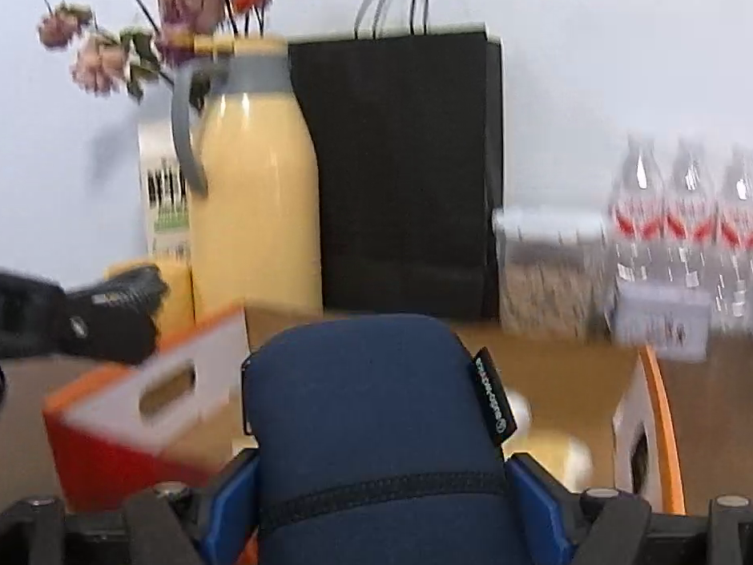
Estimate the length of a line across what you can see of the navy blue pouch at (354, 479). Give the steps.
Actual span ≈ 5.5 cm
Edges: (258, 487), (504, 469)
Apparent span = √((504 - 258)² + (487 - 469)²) = 247 px
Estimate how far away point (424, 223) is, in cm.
64.3
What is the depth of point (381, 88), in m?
0.621
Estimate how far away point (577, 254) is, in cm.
57.3
